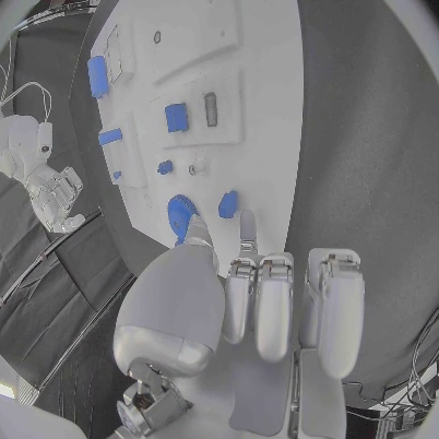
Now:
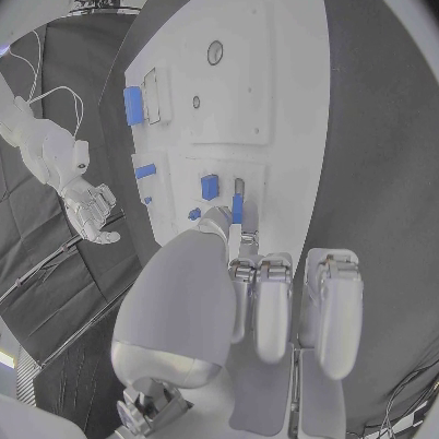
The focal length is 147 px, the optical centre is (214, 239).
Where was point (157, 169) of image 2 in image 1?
[124, 134]
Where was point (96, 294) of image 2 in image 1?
[84, 304]
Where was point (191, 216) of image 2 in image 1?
[161, 169]
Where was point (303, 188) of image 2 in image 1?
[286, 81]
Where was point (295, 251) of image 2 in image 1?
[290, 168]
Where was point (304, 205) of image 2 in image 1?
[291, 102]
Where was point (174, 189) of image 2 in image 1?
[142, 150]
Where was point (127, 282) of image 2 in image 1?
[114, 287]
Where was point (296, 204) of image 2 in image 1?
[282, 103]
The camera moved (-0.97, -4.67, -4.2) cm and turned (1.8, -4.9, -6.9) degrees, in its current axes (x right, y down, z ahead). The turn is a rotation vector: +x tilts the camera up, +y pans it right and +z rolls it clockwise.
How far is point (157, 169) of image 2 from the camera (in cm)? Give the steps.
In image 1: (124, 134)
Lens distortion: too large to triangulate
Depth by eye ≈ 24.9 cm
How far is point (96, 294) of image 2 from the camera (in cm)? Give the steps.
In image 1: (84, 304)
Lens distortion: too large to triangulate
Depth by eye ≈ 94.5 cm
